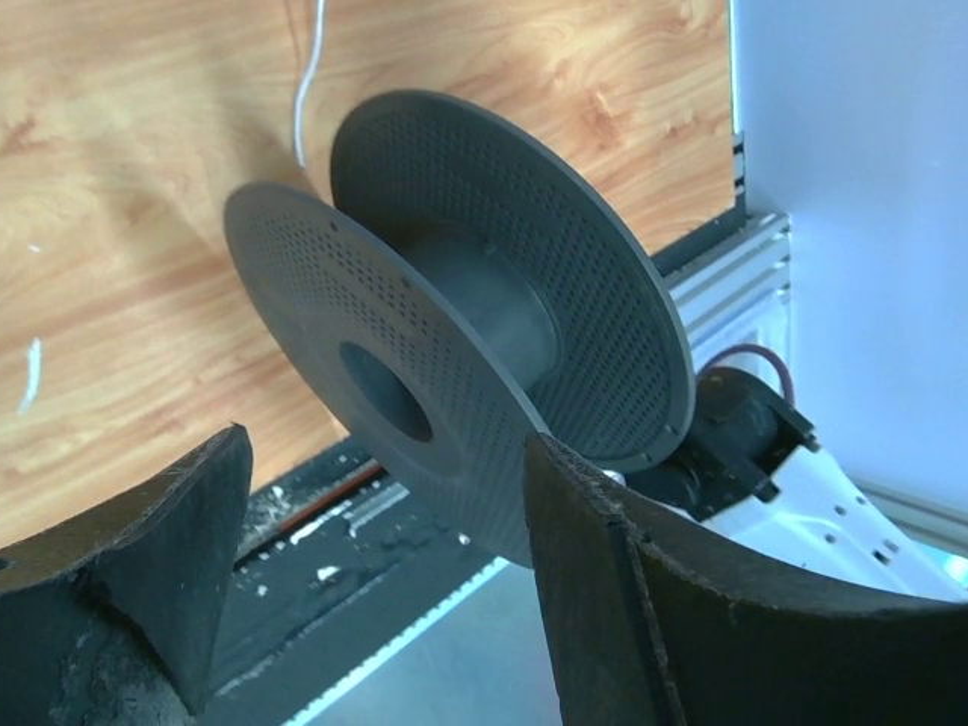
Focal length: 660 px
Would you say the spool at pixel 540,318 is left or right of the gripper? right
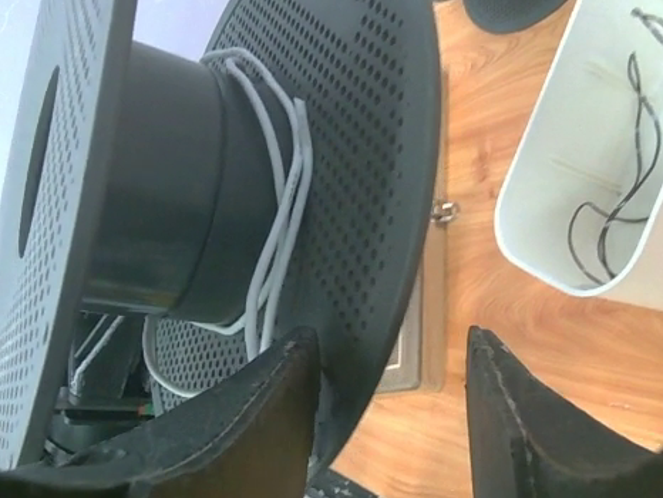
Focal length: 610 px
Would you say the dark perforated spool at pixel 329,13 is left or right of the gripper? left
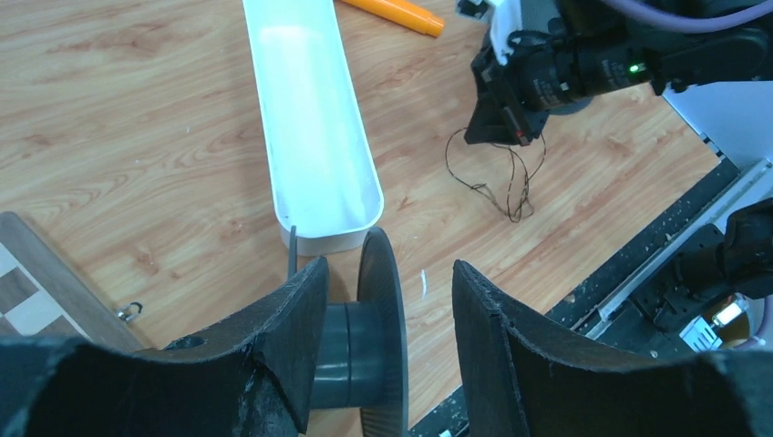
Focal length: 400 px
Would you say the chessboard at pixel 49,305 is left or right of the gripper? left
